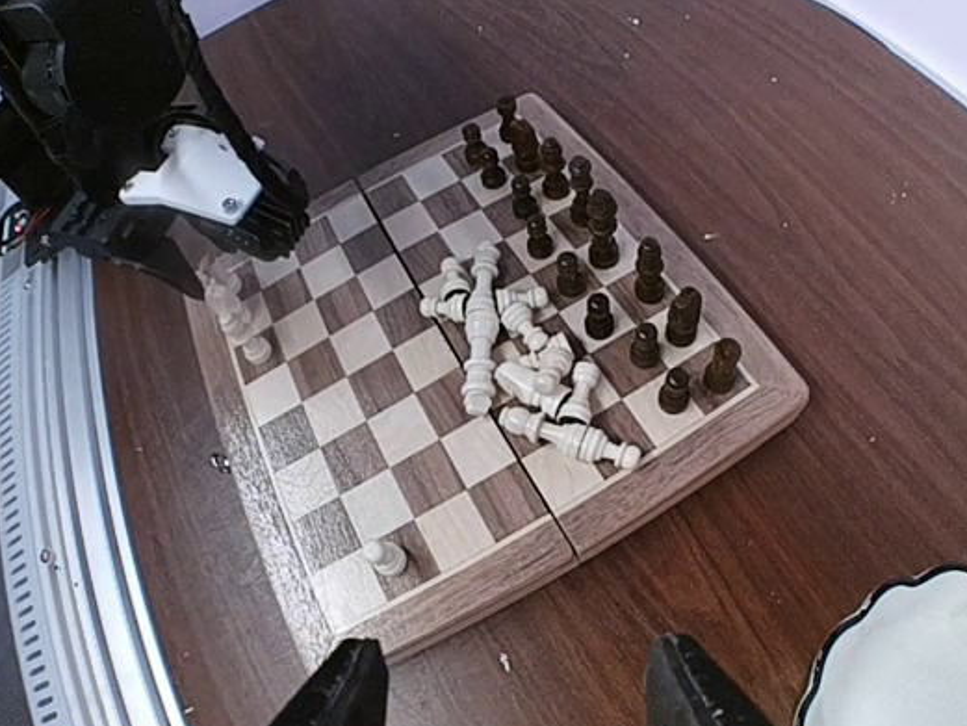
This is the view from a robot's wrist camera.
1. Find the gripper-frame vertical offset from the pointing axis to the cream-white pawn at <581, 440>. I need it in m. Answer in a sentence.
The gripper's vertical error to the cream-white pawn at <581, 440>, expressed in its own frame, is 0.073 m down.
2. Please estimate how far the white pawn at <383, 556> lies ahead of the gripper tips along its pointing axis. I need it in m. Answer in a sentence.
Along where the gripper points, the separation between its tips and the white pawn at <383, 556> is 0.141 m.
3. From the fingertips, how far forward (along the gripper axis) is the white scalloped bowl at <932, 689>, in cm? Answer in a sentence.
The forward distance from the fingertips along the approach axis to the white scalloped bowl at <932, 689> is 7.1 cm.
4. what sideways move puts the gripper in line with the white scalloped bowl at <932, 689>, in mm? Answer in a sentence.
The lateral offset of the white scalloped bowl at <932, 689> from the gripper fingertips is 202 mm to the right.
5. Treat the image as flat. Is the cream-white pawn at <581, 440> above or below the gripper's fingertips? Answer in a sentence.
In the image, the cream-white pawn at <581, 440> is above the gripper's fingertips.
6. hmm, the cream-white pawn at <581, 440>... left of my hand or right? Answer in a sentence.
Measured against the claw, the cream-white pawn at <581, 440> lies right.
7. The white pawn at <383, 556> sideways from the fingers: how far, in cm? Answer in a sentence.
The TCP must translate sideways to align with the white pawn at <383, 556>, by 5.7 cm to the left.
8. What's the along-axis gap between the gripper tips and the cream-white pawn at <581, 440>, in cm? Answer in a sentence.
Projected onto the approach axis, the distance from the fingertips to the cream-white pawn at <581, 440> comes to 17.9 cm.
